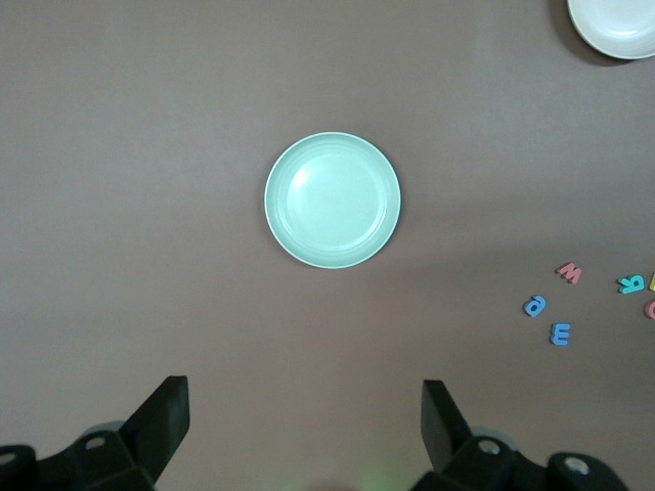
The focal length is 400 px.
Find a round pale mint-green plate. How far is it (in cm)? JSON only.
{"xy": [333, 189], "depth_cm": 59.8}
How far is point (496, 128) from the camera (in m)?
0.589
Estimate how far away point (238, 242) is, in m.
0.618
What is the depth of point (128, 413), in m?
0.670
